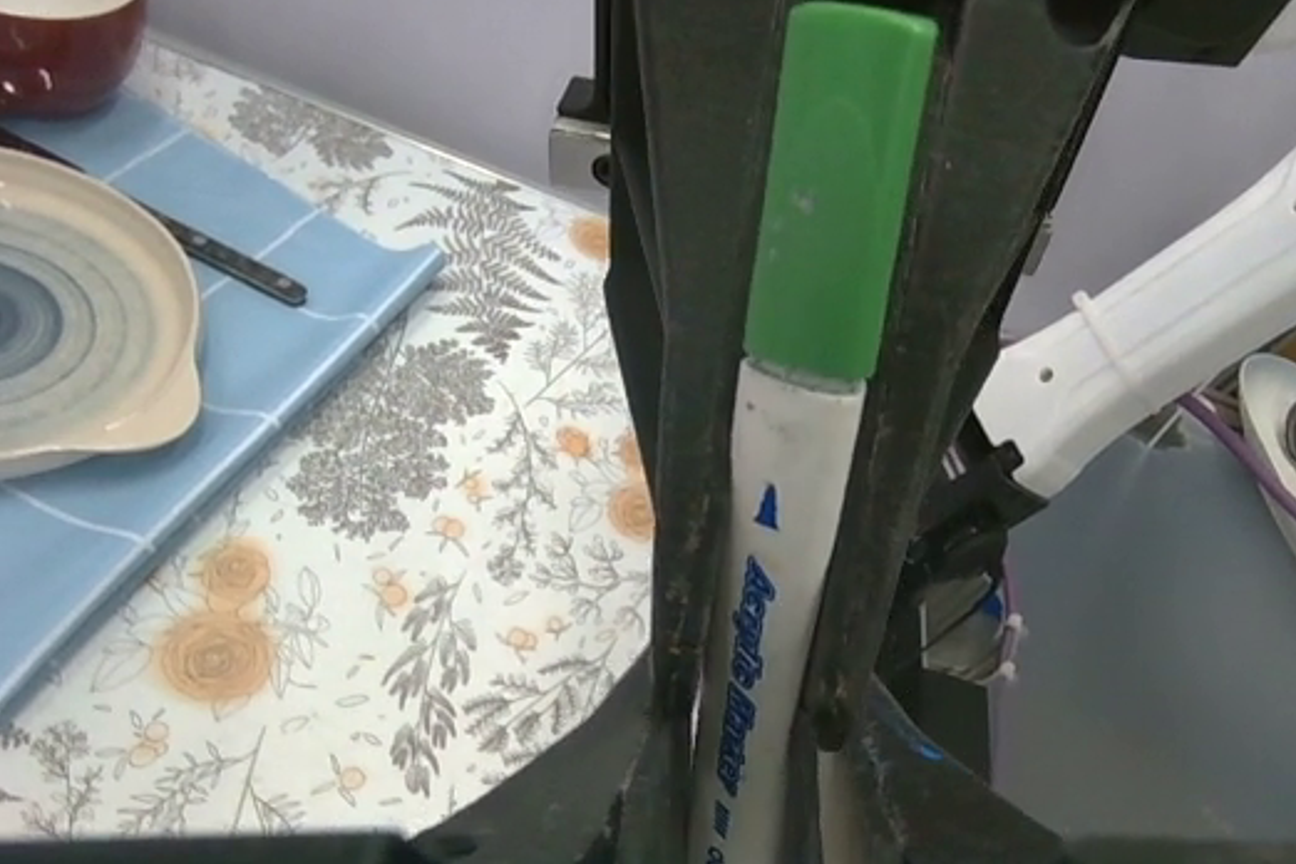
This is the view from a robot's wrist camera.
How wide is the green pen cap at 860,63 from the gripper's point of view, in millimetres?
13 millimetres
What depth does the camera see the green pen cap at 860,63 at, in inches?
3.3 inches
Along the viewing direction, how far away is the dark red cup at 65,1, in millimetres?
483 millimetres
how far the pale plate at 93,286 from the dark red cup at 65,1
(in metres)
0.156 metres
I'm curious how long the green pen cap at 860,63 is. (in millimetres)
32 millimetres
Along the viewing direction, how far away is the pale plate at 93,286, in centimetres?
45.7 centimetres
